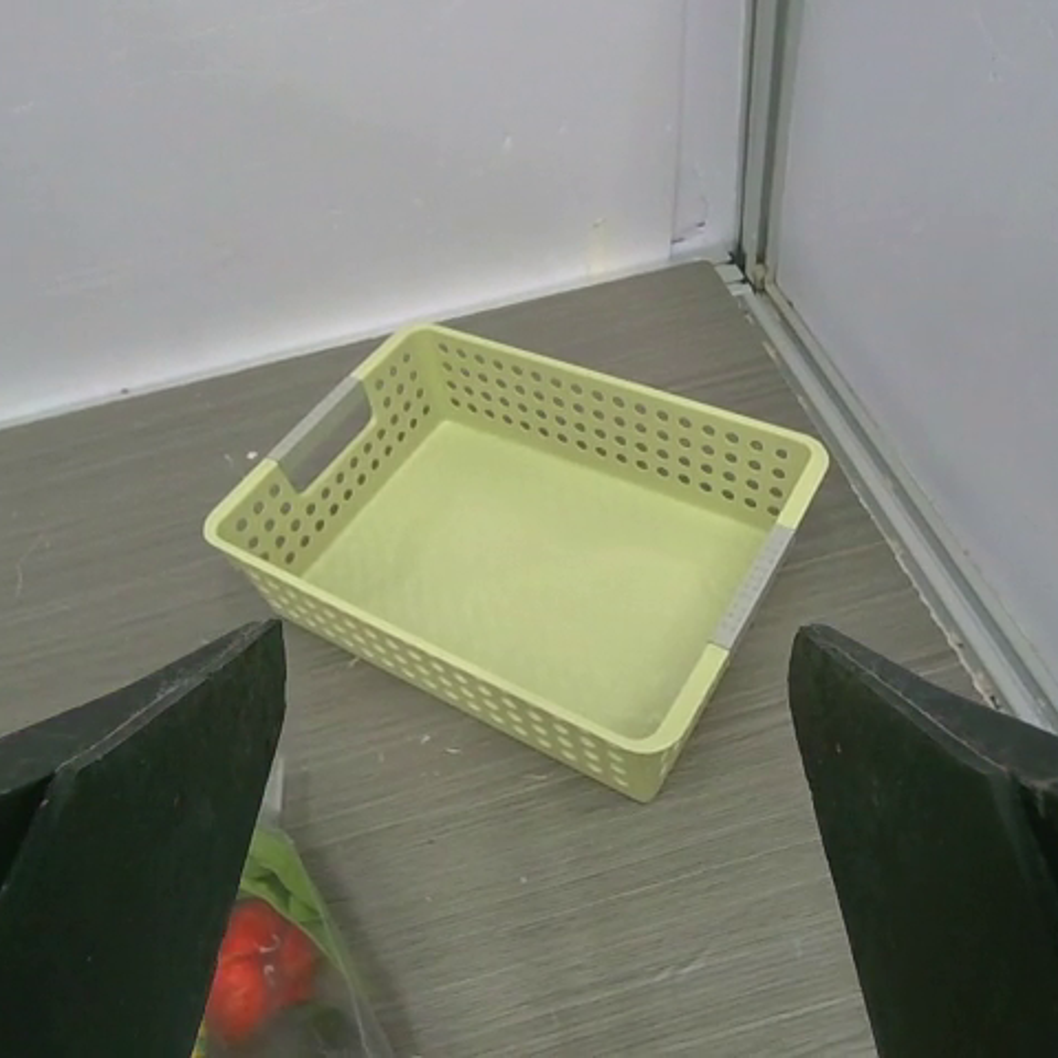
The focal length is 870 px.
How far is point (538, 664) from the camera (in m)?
0.495
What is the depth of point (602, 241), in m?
0.746
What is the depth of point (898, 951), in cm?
10.4
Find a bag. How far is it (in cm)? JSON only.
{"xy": [285, 997], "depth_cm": 35.7}
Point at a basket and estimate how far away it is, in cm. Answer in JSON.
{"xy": [541, 538], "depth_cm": 55.3}
